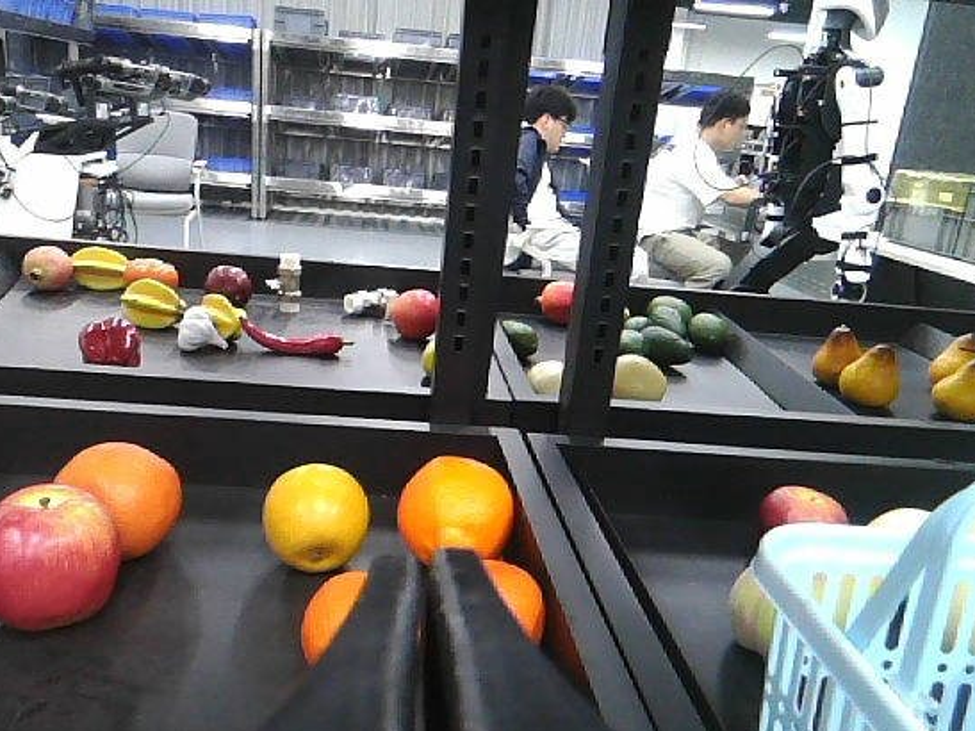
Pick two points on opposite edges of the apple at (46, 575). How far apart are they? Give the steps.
Actual span: about 9.5 cm
Edges: (29, 487), (57, 627)
Apparent span = sqrt((57 - 29)^2 + (627 - 487)^2) = 143 px
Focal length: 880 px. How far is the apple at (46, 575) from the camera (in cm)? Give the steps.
Depth = focal length * actual span / apparent span = 880 * 9.5 / 143 = 58.5 cm
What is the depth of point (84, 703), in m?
0.527
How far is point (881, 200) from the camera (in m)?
2.327
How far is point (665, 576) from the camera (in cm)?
74.7
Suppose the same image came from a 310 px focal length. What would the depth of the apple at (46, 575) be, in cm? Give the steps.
Depth = focal length * actual span / apparent span = 310 * 9.5 / 143 = 20.6 cm
